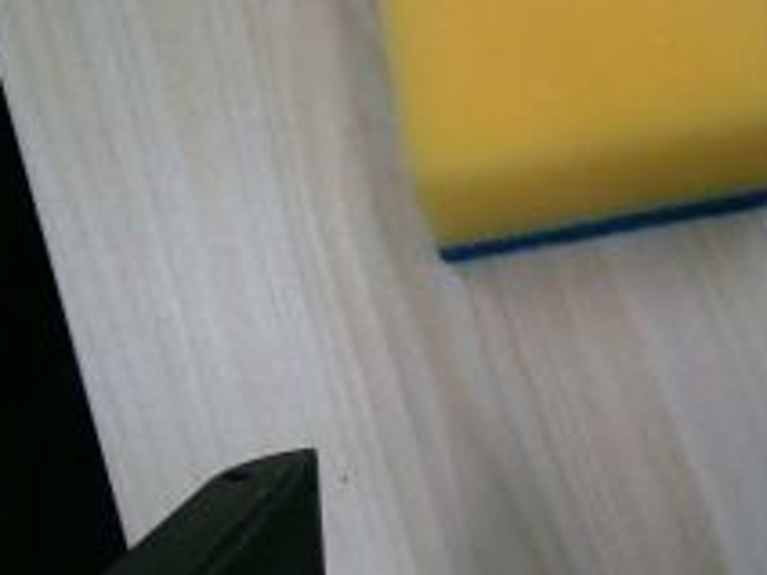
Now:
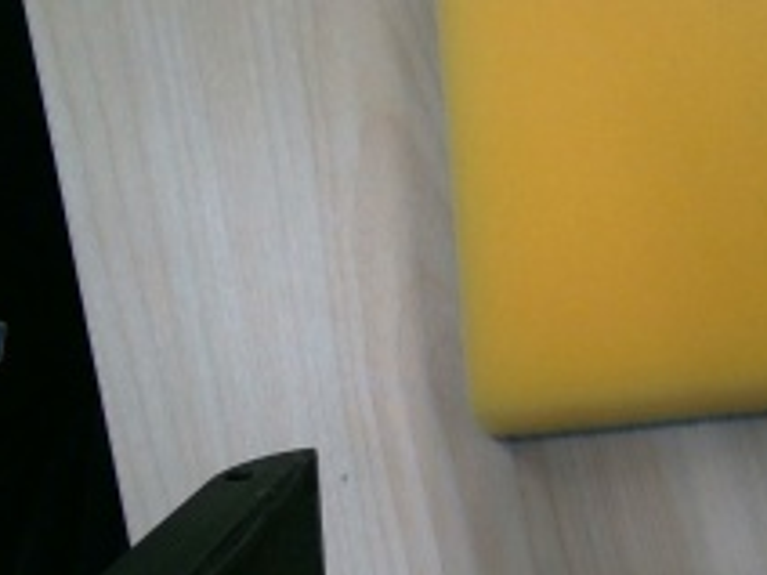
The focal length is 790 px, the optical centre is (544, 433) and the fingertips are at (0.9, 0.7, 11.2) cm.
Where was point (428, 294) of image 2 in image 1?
[369, 140]
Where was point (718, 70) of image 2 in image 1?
out of view
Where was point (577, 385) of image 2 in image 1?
[510, 144]
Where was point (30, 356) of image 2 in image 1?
out of view
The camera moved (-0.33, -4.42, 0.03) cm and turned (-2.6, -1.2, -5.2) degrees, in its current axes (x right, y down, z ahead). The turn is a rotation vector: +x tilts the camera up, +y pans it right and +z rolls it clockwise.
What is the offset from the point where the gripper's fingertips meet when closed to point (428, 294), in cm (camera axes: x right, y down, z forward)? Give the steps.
In image 1: (369, 140)
Lens distortion: small
Without the rotation = (369, 140) rotated by (2.6, 1.2, 5.2) degrees = (412, 86)
Shift in y = 86 - 294 = -208 px
Pixels from centre = 86 - 433 = -347 px
Depth = (focal length × move down - pixels from centre × move ahead) / shift = (790 × (-4.42) - (-347) × 0.03) / (-208) = (-3491.8 - (-10.41)) / (-208) = -3481.39 / (-208) = 16.7 cm
Right of the camera = (x - centre x) × depth / focal length = (428 - 544) × 16.7 / 790 = -2.5 cm
Down from the camera = (y - centre y) × depth / focal length = (294 - 433) × 16.7 / 790 = -2.9 cm
Offset = (right, down, depth) - fingertips = (-2.5, -2.9, 16.7) - (0.9, 0.7, 11.2) = (-3.4, -3.6, 5.5) cm
Is that point where the fingertips would close? no
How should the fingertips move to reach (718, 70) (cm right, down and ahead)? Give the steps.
In image 1: out of view, so can't triangulate
Depth by eye ≈ 12.8 cm
Right of the camera = (x - centre x) × depth / focal length = (718 - 544) × 12.8 / 790 = 2.8 cm
Down from the camera = (y - centre y) × depth / focal length = (70 - 433) × 12.8 / 790 = -5.9 cm
Offset = (right, down, depth) - fingertips = (2.8, -5.9, 12.8) - (0.9, 0.7, 11.2) = (1.9, -6.6, 1.6) cm
Is that point where the fingertips would close? no
